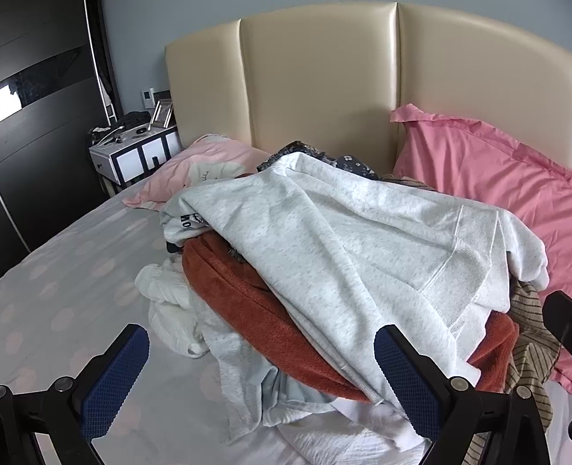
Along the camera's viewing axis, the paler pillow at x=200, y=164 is 30.6 in out.
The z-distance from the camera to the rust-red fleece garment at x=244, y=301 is 13.8 in.
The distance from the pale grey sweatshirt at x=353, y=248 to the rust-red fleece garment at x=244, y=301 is 6.2 in.
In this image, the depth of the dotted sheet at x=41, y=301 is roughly 18.8 in.
